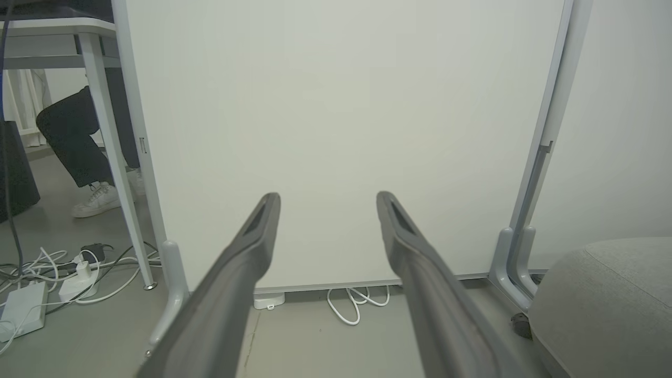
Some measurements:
Camera distance of the spot at pixel (x=379, y=270)? 0.762m
Camera distance of the spot at pixel (x=352, y=84)? 0.583m
Camera distance of the spot at pixel (x=358, y=160)? 0.642m
Camera distance of the spot at pixel (x=282, y=304)? 0.779m
Camera distance of the spot at pixel (x=200, y=39)? 0.521m
Camera distance of the spot at pixel (x=283, y=356)? 0.624m
